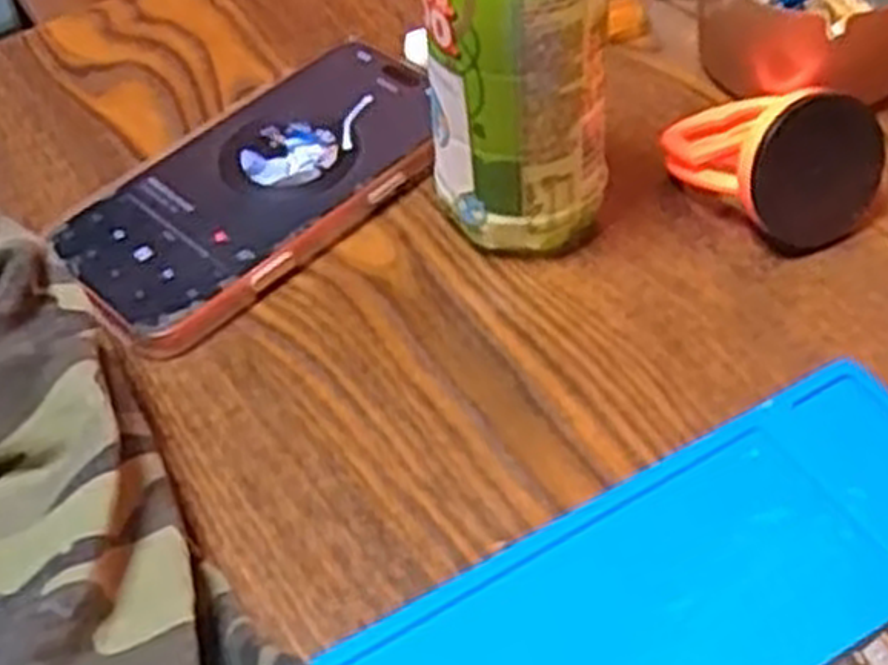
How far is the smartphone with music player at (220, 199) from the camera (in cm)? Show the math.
Edge pixels: (97, 304), (425, 81)
Real size ≈ 15.3 cm
Apparent size = √((425 − 97)² + (304 − 81)²) = 397 px
Focal length ≈ 1200 px
Depth = focal length × real size ÷ apparent size = 1200 × 15.3 ÷ 397 = 46.2 cm
